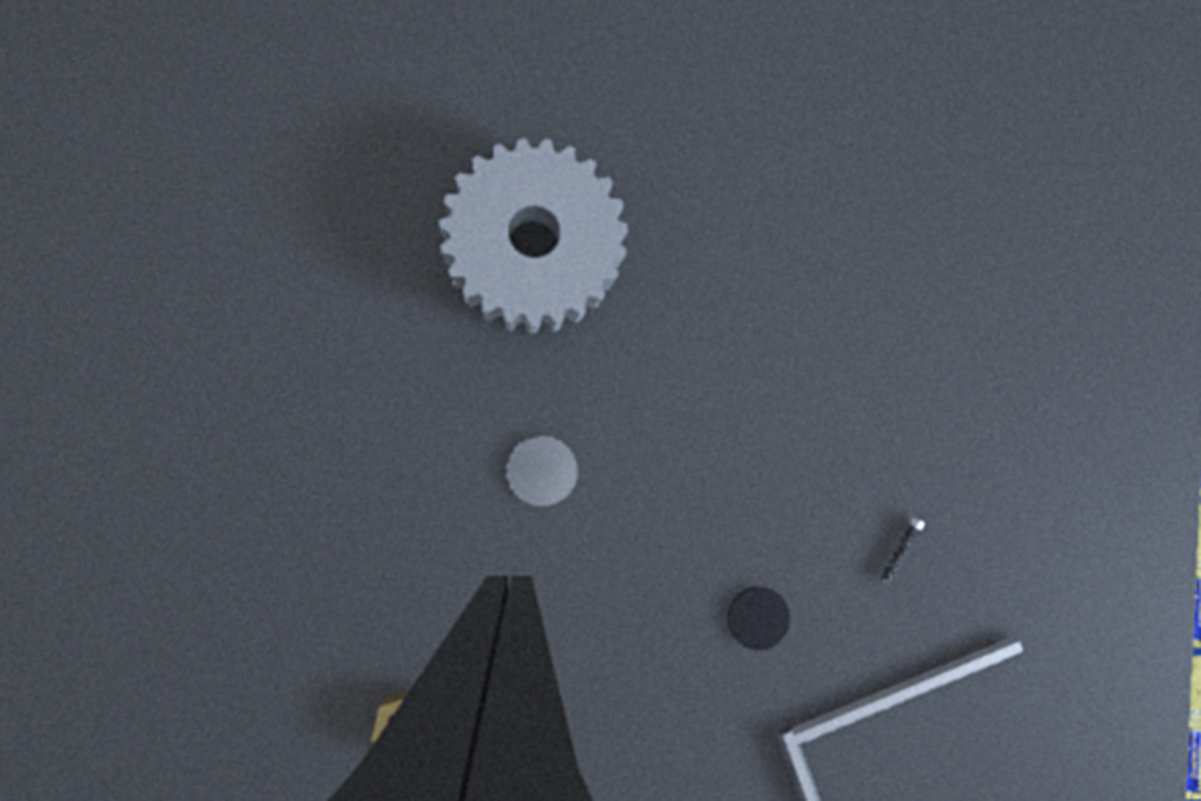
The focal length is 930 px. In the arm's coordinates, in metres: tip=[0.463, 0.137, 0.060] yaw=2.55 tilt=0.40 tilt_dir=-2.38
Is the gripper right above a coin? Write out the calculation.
Coin: at (542, 470)
Spot straight below the gripper: (510, 543)
Offset right in the picture ≈ 0.009 m
Offset up in the picture ≈ 0.021 m
Picture right, in the arm's axes = (cos(yaw), sin(yaw)) = (cos(2.55), sin(2.55)) = (-0.830, 0.558)
Picture up, in the arm's axes = (-sin(yaw), cos(yaw)) = (-0.558, -0.830)
Move = offset right * picture right + offset up * picture up = 0.009 * (-0.830, 0.558) + 0.021 * (-0.558, -0.830) = (-0.019, -0.012) m
New position = tip + move = (0.463, 0.137) + (-0.019, -0.012) = (0.444, 0.125) m
Length of the move = sqrt((-0.019)^2 + (-0.012)^2) = 0.022 m
Lined up (within 0.02 m)? 0.022 >= 0.02, so no
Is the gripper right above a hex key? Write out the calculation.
Hex key: at (870, 707)
Spot straight below the gripper: (510, 543)
Offset right in the picture ≈ 0.104 m
Offset up in the picture ≈ -0.048 m
Picture right, in the arm's axes = (cos(yaw), sin(yaw)) = (cos(2.55), sin(2.55)) = (-0.830, 0.558)
Picture up, in the arm's axes = (-sin(yaw), cos(yaw)) = (-0.558, -0.830)
Move = offset right * picture right + offset up * picture up = 0.104 * (-0.830, 0.558) + (-0.048) * (-0.558, -0.830) = (-0.060, 0.098) m
New position = tip + move = (0.463, 0.137) + (-0.060, 0.098) = (0.403, 0.235) m
Length of the move = sqrt((-0.060)^2 + 0.098^2) = 0.115 m
Lined up (within 0.02 m)? 0.115 >= 0.02, so no
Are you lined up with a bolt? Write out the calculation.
Bolt: at (902, 547)
Spot straight below the gripper: (510, 543)
Offset right in the picture ≈ 0.114 m
Offset up in the picture ≈ -0.002 m
Picture right, in the arm's axes = (cos(yaw), sin(yaw)) = (cos(2.55), sin(2.55)) = (-0.830, 0.558)
Picture up, in the arm's axes = (-sin(yaw), cos(yaw)) = (-0.558, -0.830)
Move = offset right * picture right + offset up * picture up = 0.114 * (-0.830, 0.558) + (-0.002) * (-0.558, -0.830) = (-0.094, 0.065) m
New position = tip + move = (0.463, 0.137) + (-0.094, 0.065) = (0.369, 0.202) m
Length of the move = sqrt((-0.094)^2 + 0.065^2) = 0.114 m
Lined up (within 0.02 m)? 0.114 >= 0.02, so no
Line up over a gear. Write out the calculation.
Gear: at (548, 203)
Spot straight below the gripper: (510, 543)
Offset right in the picture ≈ 0.010 m
Offset up in the picture ≈ 0.093 m
Picture right, in the arm's axes = (cos(yaw), sin(yaw)) = (cos(2.55), sin(2.55)) = (-0.830, 0.558)
Picture up, in the arm's axes = (-sin(yaw), cos(yaw)) = (-0.558, -0.830)
Move = offset right * picture right + offset up * picture up = 0.010 * (-0.830, 0.558) + 0.093 * (-0.558, -0.830) = (-0.060, -0.072) m
New position = tip + move = (0.463, 0.137) + (-0.060, -0.072) = (0.403, 0.065) m
Length of the move = sqrt((-0.060)^2 + (-0.072)^2) = 0.094 m
Lined up to begin with (within 0.02 m)? 0.094 >= 0.02, so no
